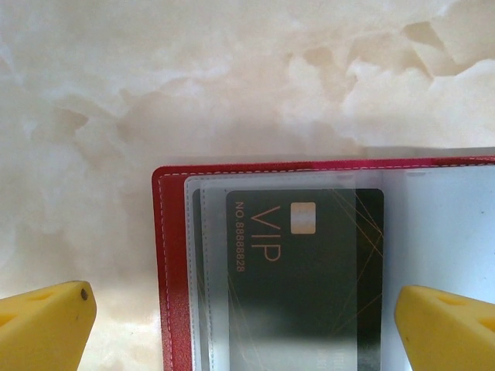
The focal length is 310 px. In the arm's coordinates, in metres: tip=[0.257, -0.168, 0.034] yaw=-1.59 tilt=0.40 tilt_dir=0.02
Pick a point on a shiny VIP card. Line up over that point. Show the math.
Shiny VIP card: at (305, 263)
Spot straight below the gripper: (245, 280)
Offset right in the picture ≈ 0.021 m
Offset up in the picture ≈ 0.006 m
Picture right, in the arm's axes = (cos(yaw), sin(yaw)) = (cos(-1.59), sin(-1.59)) = (-0.019, -1.000)
Picture up, in the arm's axes = (-sin(yaw), cos(yaw)) = (1.000, -0.019)
Move = offset right · picture right + offset up · picture up = 0.021 · (-0.019, -1.000) + 0.006 · (1.000, -0.019) = (0.006, -0.021) m
Goal = tip + move = (0.257, -0.168) + (0.006, -0.021) = (0.263, -0.189) m
Length of the move = √(0.006² + (-0.021)²) = 0.022 m
Already lined up (within 0.02 m)? 0.022 ≥ 0.02, so no
